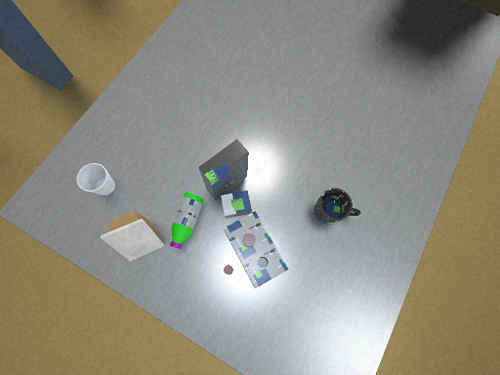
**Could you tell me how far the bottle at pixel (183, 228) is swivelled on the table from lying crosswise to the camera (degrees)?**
73

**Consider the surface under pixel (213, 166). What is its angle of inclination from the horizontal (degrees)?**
0

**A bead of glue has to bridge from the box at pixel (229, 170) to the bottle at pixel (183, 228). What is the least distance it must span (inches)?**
1

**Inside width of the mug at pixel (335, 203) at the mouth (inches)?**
3

